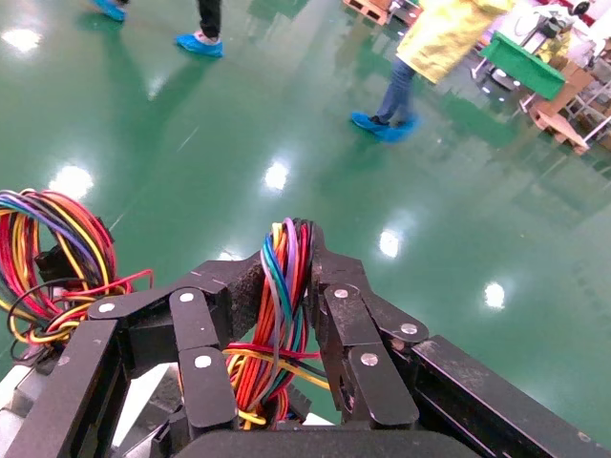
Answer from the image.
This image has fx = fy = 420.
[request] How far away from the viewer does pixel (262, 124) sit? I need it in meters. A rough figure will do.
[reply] 2.3 m.
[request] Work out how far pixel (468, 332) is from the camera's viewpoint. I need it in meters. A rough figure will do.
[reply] 2.0 m.
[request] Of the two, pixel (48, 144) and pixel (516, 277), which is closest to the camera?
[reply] Pixel (48, 144).
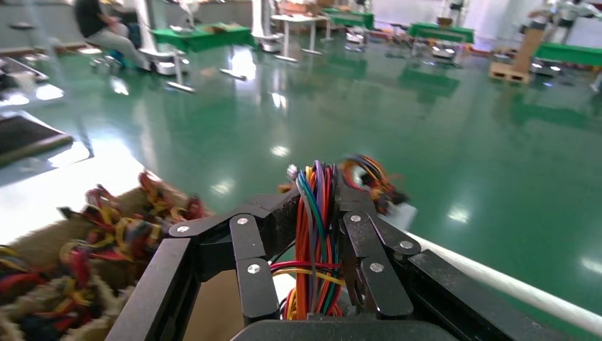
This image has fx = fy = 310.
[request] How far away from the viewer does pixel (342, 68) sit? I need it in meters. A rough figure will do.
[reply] 4.4 m.
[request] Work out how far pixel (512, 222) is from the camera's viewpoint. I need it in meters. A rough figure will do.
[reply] 1.9 m.
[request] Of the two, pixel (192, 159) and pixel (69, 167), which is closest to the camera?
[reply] Pixel (69, 167).
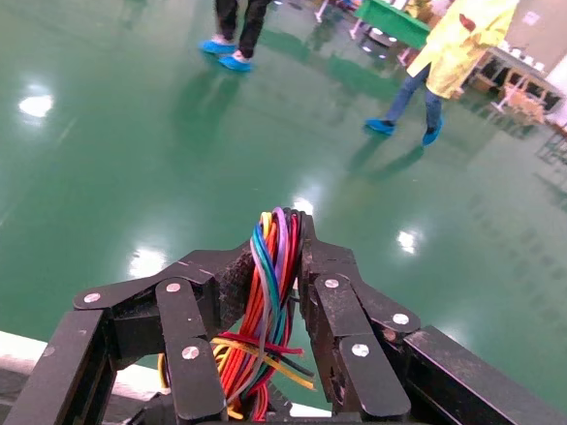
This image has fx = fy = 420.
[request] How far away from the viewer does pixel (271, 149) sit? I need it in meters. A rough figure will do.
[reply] 2.5 m.
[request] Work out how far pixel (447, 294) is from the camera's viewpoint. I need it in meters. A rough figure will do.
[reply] 2.2 m.
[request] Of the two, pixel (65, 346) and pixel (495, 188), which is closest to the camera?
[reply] Pixel (65, 346).
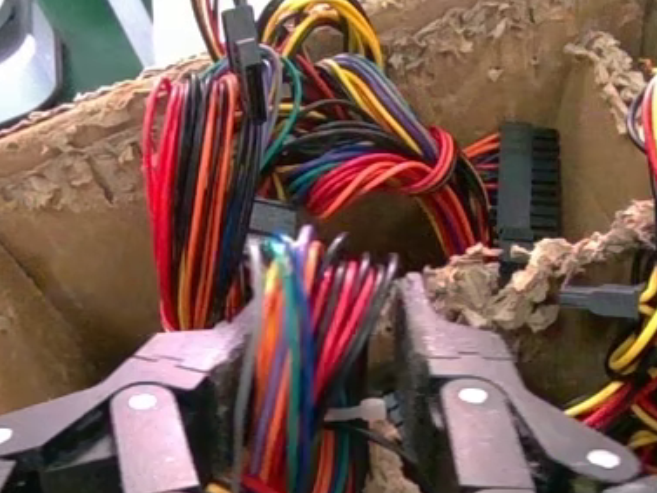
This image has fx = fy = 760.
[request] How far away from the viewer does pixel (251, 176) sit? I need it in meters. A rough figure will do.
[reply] 0.2 m.
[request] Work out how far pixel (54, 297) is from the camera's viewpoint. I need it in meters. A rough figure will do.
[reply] 0.3 m.
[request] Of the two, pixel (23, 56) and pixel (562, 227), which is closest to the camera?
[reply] Pixel (562, 227).
